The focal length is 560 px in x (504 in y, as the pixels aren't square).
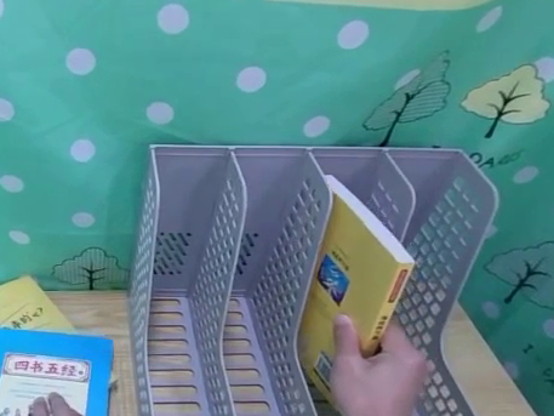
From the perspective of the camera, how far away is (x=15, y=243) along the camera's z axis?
0.624 metres

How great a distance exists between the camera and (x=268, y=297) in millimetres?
713

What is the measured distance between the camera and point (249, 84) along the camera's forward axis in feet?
1.818

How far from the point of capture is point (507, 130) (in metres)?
0.700

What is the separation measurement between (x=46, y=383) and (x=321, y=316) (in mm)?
303

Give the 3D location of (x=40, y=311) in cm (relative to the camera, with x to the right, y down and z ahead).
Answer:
(-28.3, 14.0, 64.6)

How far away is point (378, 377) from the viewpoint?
508 mm

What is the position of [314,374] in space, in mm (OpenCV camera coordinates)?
(40, 199, 638)

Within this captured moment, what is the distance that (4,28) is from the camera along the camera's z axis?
45.2cm

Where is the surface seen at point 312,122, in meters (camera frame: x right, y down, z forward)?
(0.032, -0.092, 0.609)

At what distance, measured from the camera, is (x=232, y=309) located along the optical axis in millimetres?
754

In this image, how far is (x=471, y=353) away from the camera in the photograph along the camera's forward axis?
801 millimetres

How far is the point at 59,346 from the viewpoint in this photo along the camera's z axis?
608 millimetres
